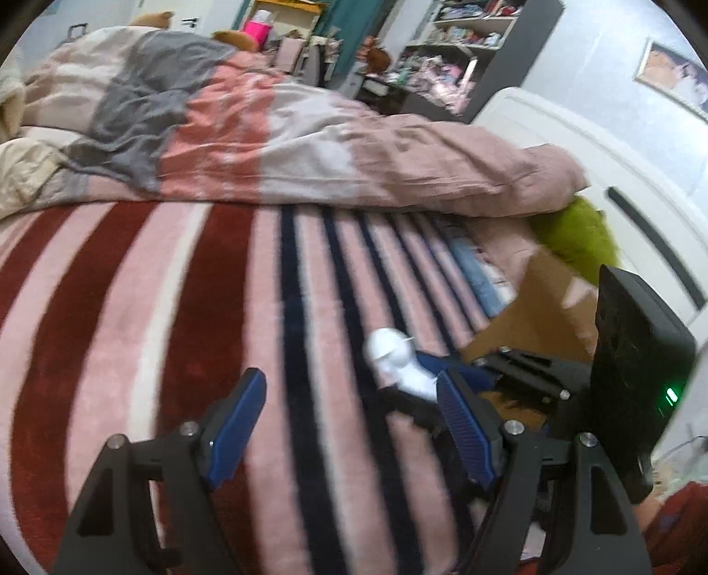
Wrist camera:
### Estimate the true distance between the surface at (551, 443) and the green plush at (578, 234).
Approximately 31.1 inches.

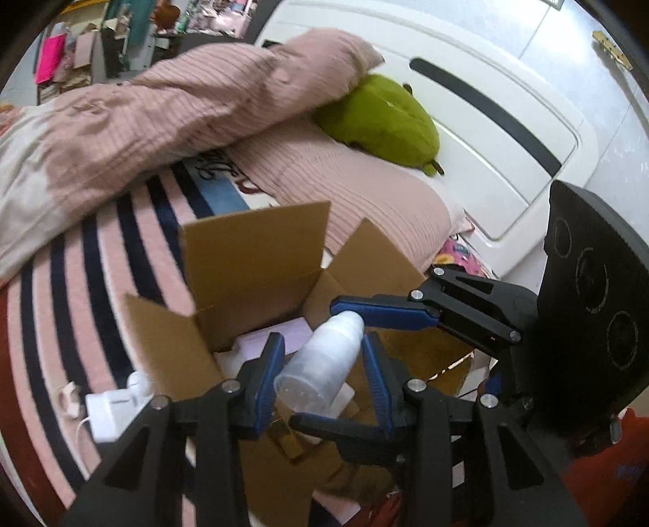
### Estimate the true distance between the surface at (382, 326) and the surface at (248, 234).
Approximately 4.3 inches.

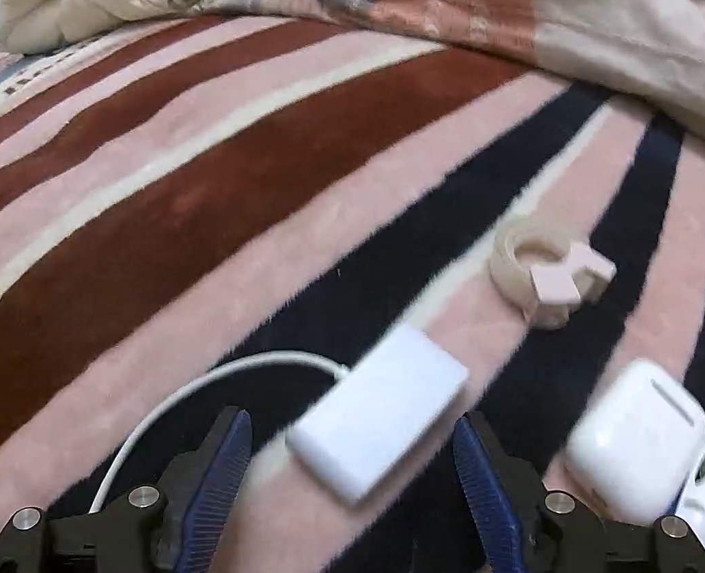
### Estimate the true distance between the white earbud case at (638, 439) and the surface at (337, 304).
Approximately 4.1 inches.

